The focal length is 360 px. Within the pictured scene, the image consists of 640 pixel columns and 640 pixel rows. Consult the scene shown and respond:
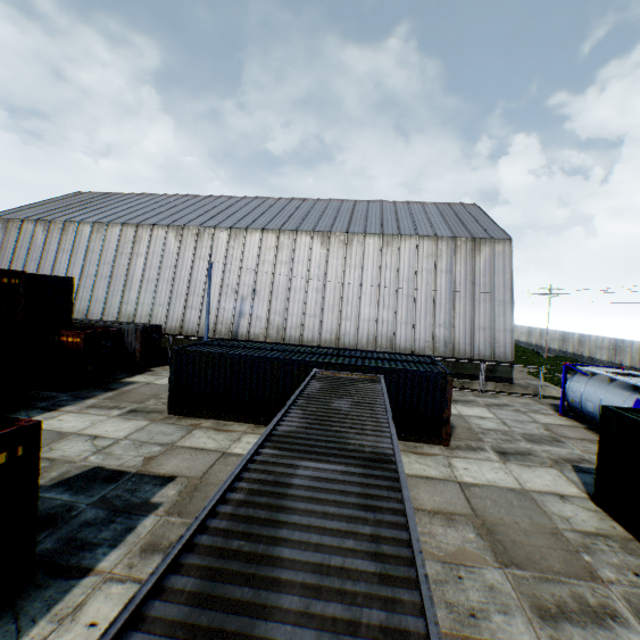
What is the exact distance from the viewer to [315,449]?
6.55m

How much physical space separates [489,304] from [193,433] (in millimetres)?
23033

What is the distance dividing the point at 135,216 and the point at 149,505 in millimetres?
31637

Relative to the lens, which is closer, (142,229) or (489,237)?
(489,237)

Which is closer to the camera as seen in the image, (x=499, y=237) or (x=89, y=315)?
(x=499, y=237)

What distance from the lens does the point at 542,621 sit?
6807 millimetres

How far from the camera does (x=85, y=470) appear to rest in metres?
11.1

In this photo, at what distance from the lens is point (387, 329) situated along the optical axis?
28.3 meters

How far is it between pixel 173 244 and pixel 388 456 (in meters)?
30.2

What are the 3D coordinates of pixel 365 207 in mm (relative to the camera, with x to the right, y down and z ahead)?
(4772, -11879, 37854)

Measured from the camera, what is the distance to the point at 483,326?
1084 inches

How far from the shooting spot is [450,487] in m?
11.6

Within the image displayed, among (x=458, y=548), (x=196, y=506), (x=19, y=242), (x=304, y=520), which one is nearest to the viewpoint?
(x=304, y=520)

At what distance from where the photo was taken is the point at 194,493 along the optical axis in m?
10.2

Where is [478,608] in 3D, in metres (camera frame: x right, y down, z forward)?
(2.96, 5.39, 6.98)

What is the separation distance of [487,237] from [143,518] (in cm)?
2908

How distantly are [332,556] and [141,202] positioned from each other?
43427 mm

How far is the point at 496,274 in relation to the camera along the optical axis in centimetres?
2814

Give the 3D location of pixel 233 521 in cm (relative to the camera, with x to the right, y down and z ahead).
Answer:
(-101, 235, 433)

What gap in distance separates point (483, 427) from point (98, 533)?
15900mm

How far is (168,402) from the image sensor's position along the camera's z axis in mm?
16409

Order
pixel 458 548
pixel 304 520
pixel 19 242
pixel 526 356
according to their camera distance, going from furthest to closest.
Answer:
pixel 526 356 → pixel 19 242 → pixel 458 548 → pixel 304 520

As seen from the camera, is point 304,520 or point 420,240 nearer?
point 304,520
